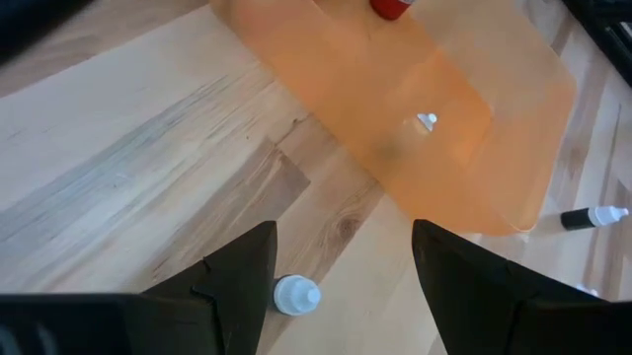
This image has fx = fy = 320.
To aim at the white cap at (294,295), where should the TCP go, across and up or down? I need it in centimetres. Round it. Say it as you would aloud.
left by two centimetres; down by four centimetres
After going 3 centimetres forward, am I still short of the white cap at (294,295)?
no
